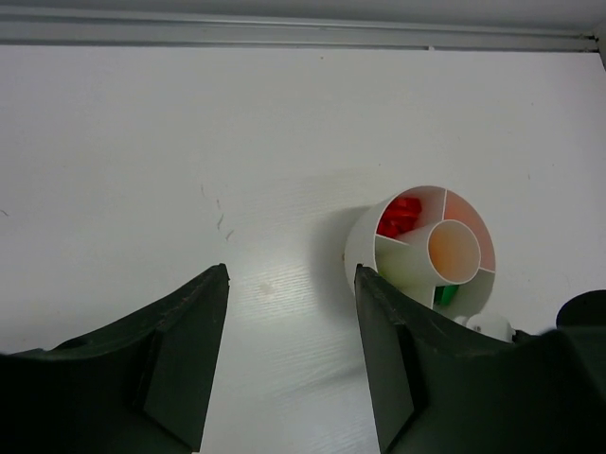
What distance separates the divided dish at (360,248) from the spot at pixel (344,371), in centimetres? (Use "N/A" if it's out of view.) 14.5
Work out how far the spot at pixel (426,229) is from the camera's viewpoint. I need it in centimetres. 36.3
